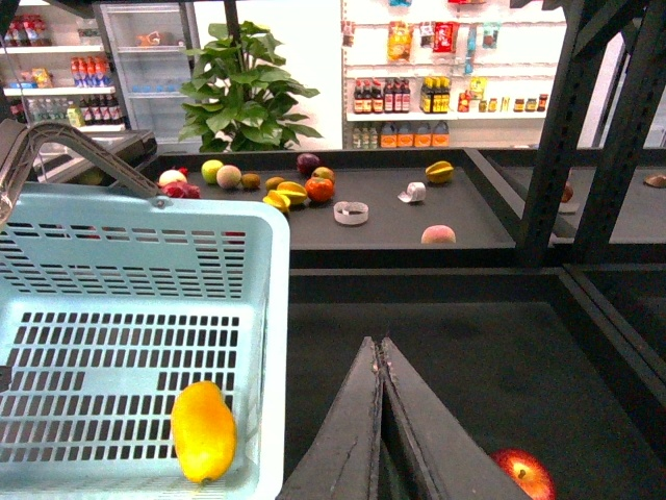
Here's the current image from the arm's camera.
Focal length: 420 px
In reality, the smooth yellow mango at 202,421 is 2.4 in wide.
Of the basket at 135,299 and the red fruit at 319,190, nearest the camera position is the basket.
